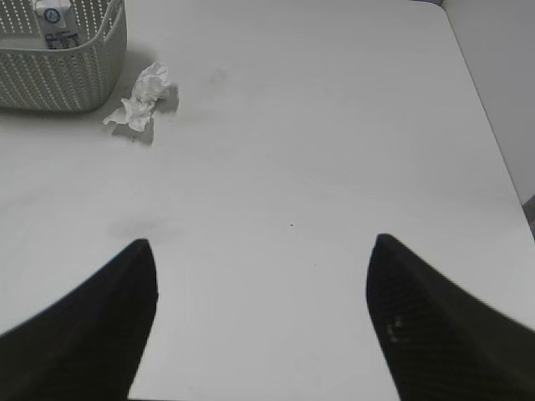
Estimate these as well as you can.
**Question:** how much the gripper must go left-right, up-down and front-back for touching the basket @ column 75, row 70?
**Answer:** Left: 17.3 cm, up: 1.0 cm, forward: 30.5 cm.

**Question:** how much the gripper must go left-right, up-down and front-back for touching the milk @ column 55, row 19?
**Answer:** Left: 20.3 cm, up: 5.3 cm, forward: 35.1 cm.

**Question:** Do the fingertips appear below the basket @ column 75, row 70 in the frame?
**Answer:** Yes.

